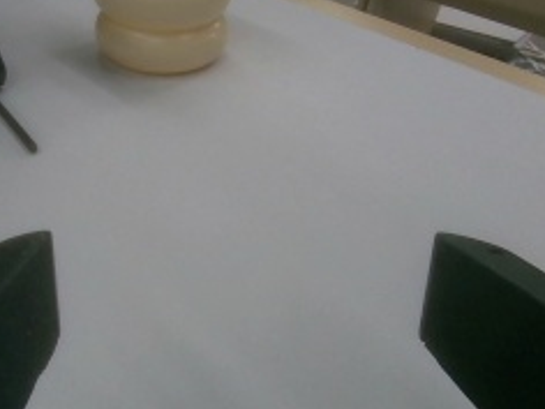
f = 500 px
Between pixel column 114, row 186 and pixel column 153, row 68, the lens is nearest to pixel column 114, row 186.
The rod at column 12, row 121 sits 29.5 centimeters from the camera.
Checking pixel column 282, row 310 against pixel column 271, row 88, the farther from the camera turns out to be pixel column 271, row 88.
The camera sees pixel column 1, row 72 at a depth of 31.9 centimeters.
Going straight from the rod at column 12, row 121 to pixel column 520, row 172 covers 31.7 centimeters.
The camera is separated from pixel column 227, row 123 by 33.1 centimeters.
In this image, the depth of pixel column 520, row 172 is roughly 33.7 centimeters.
